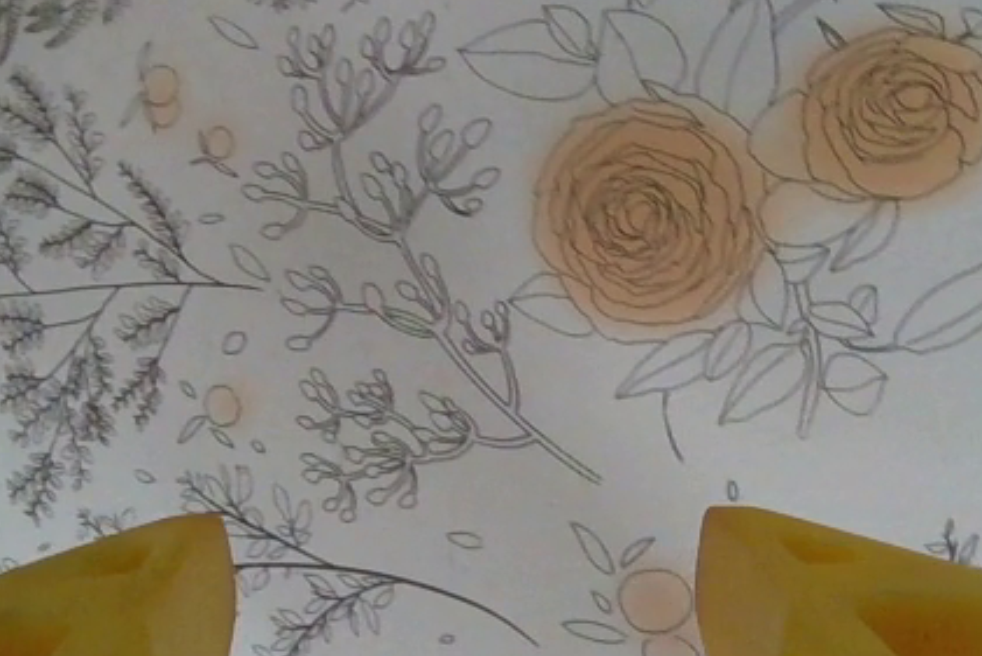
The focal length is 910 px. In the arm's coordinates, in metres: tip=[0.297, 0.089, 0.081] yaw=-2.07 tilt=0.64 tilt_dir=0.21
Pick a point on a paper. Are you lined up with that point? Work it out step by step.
Paper: at (456, 117)
Spot straight below the gripper: (634, 429)
Gap right in the image: about -0.032 m
Gap up in the image: about 0.055 m
Image right, in the arm's axes = (cos(yaw), sin(yaw)) = (cos(-2.07), sin(-2.07)) = (-0.479, -0.878)
Image up, in the arm's axes = (-sin(yaw), cos(yaw)) = (0.878, -0.479)
Move = gap right * image right + gap up * image up = -0.032 * (-0.479, -0.878) + 0.055 * (0.878, -0.479) = (0.064, 0.002) m
Goal = tip + move = (0.297, 0.089) + (0.064, 0.002) = (0.361, 0.091) m
Distance to move = sqrt(0.064^2 + 0.002^2) = 0.064 m
Lined up (within 0.02 m)? 0.064 >= 0.02, so no
